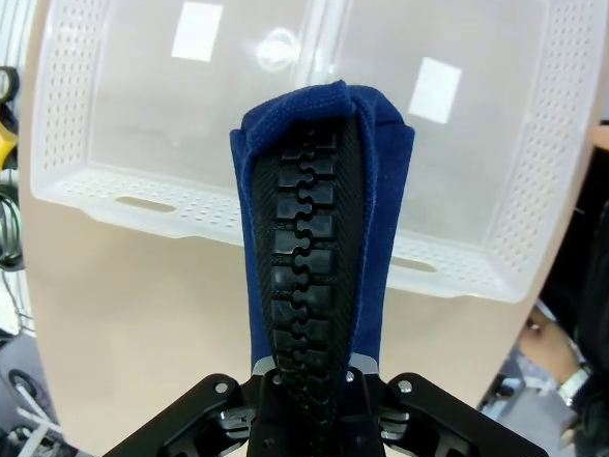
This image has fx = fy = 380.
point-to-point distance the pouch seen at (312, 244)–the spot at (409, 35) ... 27cm
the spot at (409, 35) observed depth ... 28cm
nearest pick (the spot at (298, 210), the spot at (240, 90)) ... The spot at (298, 210)
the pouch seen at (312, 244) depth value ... 8cm
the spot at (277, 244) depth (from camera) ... 8cm
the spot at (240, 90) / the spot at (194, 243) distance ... 15cm
